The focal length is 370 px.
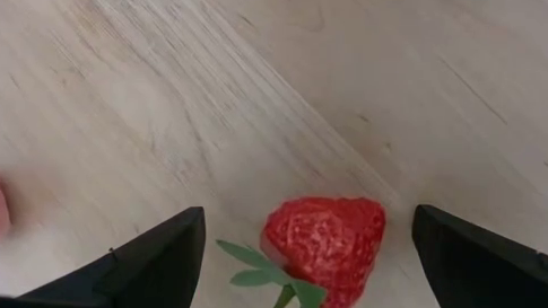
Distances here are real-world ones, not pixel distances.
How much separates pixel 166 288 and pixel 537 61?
0.383ft

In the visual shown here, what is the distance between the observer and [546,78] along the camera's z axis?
0.344 feet

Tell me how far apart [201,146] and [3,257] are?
3.33 inches

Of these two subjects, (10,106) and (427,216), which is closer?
(427,216)

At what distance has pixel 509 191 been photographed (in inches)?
4.22

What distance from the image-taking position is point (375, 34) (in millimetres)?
111

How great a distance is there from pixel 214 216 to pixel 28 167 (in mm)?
69

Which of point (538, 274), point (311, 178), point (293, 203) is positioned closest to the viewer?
point (538, 274)

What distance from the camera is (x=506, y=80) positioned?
0.11m

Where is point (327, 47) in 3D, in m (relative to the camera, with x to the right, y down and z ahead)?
(0.016, -0.033, 0.113)

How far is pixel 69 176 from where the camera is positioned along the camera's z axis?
126 mm

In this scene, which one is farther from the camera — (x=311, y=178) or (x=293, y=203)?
(x=311, y=178)

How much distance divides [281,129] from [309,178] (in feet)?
0.06

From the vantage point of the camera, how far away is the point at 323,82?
11.4 centimetres

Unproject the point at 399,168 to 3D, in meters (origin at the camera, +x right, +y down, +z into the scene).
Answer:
(0.038, 0.004, 0.111)

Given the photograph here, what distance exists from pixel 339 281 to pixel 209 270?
0.05m

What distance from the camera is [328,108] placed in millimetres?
114

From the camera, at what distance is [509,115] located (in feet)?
0.35

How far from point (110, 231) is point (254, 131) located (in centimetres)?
6.1

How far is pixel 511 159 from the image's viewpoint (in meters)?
0.11

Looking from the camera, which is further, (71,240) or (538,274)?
(71,240)

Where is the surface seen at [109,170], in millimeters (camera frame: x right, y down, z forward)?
(-56, 6, 124)

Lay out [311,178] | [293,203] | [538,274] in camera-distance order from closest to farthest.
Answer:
[538,274] → [293,203] → [311,178]
